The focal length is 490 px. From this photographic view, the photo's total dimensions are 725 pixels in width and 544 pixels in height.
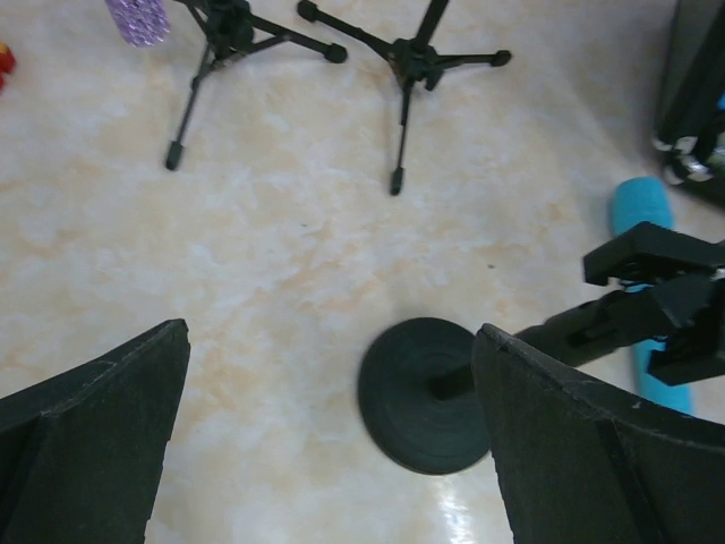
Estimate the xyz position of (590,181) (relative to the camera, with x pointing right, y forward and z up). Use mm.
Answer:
(213, 476, 85)

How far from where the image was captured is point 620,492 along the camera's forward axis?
0.251 feet

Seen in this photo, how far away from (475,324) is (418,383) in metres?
0.075

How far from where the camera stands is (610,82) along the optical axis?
1.761 ft

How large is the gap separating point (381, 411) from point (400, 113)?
0.266 m

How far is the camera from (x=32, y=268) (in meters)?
0.320

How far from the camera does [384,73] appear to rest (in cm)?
46.4

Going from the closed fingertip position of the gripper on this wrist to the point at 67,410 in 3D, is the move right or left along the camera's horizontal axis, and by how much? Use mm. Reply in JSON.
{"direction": "left", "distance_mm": 38}

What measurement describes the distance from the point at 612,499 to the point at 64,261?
0.354 m

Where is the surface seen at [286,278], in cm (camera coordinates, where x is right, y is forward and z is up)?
(-5.8, 36.4, -0.5)

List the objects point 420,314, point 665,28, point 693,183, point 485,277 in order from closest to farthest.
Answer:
point 420,314
point 485,277
point 693,183
point 665,28

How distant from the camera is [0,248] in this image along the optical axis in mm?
319

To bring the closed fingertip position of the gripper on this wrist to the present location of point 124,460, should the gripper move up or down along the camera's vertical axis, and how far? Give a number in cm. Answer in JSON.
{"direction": "down", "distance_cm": 2.1}

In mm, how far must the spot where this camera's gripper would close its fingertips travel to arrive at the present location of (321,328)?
211

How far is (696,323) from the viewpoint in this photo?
159mm

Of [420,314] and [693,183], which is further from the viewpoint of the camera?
[693,183]

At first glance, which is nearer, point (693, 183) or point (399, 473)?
point (399, 473)

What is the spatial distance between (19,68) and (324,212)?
0.896ft

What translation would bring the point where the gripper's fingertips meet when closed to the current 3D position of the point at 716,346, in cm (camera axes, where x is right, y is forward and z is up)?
(11.4, 0.1, -0.2)

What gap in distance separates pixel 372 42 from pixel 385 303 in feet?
0.795

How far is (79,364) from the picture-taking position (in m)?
0.306

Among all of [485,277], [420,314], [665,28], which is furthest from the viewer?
[665,28]

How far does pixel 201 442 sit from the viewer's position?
0.309 m

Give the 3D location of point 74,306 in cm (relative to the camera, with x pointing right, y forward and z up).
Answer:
(-19.7, 31.8, -2.4)

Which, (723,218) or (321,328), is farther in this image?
(723,218)

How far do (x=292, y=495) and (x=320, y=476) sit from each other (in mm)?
21

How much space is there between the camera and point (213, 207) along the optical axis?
0.370m
